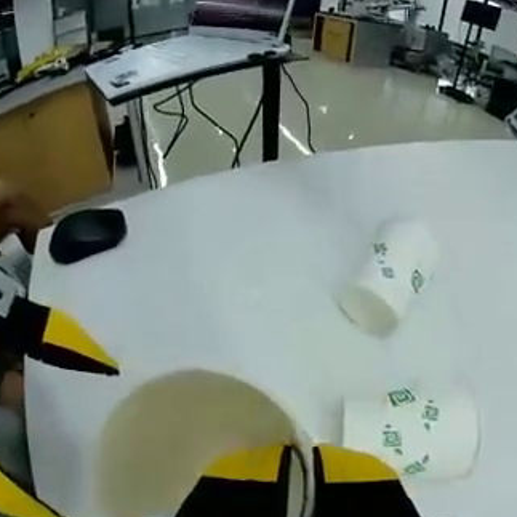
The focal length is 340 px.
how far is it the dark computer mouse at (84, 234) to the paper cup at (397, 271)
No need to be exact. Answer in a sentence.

I get 13 inches.

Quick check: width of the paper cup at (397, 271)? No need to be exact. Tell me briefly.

Probably around 2 inches.

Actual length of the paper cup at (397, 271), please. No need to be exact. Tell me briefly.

Around 4 inches long.

